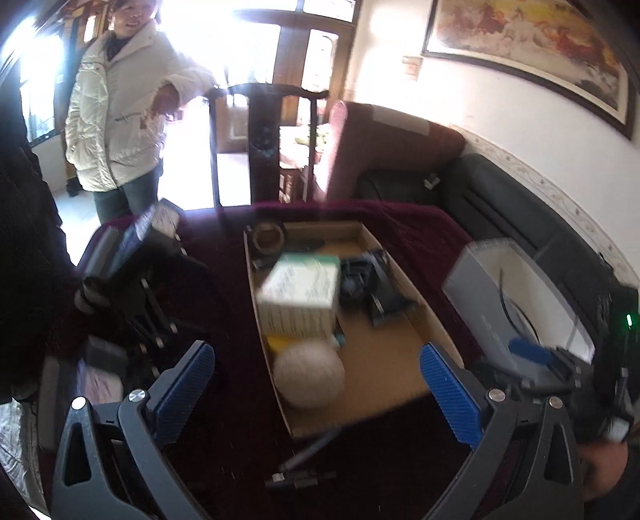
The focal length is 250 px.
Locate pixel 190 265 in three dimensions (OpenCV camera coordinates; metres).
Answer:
(-0.186, -0.008, 0.328)

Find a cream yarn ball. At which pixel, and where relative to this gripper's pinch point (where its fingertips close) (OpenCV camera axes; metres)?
[310,374], offset (-0.005, 0.050, 0.058)

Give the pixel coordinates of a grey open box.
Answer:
(516,304)

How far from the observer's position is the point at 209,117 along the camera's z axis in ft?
2.05

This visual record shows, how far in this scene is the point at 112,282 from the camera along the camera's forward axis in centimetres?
18.7

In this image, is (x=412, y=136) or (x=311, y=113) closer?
(x=311, y=113)

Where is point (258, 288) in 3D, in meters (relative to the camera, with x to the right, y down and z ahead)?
(-0.079, 0.023, 0.322)

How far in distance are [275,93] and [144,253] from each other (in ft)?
2.45

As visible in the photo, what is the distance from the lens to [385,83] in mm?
2073

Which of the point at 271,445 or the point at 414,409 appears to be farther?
the point at 414,409

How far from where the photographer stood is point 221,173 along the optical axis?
91.49 inches

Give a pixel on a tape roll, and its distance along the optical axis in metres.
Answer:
(268, 238), 0.375 metres

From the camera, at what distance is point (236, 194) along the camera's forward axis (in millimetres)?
2009

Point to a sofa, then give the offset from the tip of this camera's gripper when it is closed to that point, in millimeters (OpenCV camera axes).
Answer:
(500, 192), offset (1052, -485, 946)

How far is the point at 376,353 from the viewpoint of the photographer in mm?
280

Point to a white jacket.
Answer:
(116, 112)

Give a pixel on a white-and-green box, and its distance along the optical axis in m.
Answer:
[298,294], 0.231 m

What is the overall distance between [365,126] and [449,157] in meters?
0.69

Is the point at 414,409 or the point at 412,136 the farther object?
the point at 412,136

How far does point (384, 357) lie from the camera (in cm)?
27.6

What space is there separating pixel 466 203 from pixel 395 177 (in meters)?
0.48

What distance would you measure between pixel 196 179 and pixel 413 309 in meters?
2.44

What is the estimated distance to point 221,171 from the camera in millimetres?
2358
